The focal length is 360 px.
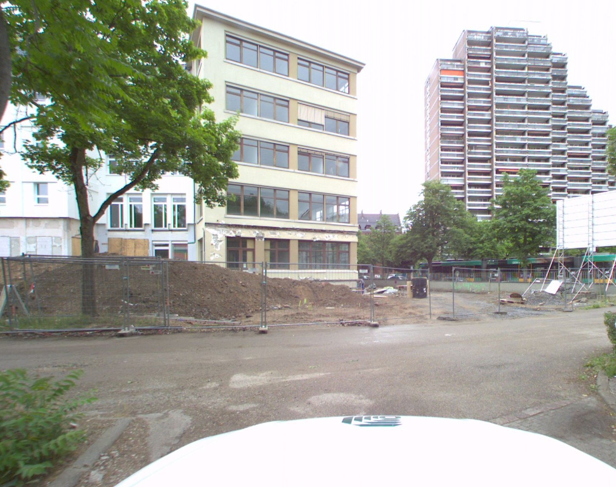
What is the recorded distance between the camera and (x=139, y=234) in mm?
35210

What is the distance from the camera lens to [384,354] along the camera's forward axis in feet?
23.4

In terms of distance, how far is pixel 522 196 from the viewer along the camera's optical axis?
30701mm

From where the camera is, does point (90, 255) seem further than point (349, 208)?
No

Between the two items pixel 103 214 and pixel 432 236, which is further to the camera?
pixel 432 236

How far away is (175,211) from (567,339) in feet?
108

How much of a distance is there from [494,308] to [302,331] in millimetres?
11268

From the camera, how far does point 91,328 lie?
10660 mm

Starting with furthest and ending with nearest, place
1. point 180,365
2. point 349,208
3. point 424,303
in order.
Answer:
point 349,208 > point 424,303 > point 180,365

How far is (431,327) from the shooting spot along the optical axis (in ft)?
35.0

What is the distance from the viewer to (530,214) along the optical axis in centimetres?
2927

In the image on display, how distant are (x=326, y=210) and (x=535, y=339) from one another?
1271 inches

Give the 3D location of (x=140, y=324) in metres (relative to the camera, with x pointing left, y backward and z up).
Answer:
(4.63, -10.94, -2.29)

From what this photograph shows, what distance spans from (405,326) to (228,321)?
18.9 ft

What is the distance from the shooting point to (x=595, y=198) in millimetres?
21651

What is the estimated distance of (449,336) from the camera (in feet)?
29.3

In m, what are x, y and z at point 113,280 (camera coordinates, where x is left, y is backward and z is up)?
(7.17, -14.96, -1.43)

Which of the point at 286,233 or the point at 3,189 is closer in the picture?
the point at 3,189

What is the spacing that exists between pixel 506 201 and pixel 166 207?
31343mm

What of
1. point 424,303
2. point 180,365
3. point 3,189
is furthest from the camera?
point 424,303

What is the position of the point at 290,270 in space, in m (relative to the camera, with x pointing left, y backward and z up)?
(1.32, -31.18, -2.33)

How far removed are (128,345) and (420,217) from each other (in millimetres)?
41379

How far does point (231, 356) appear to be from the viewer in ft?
24.4
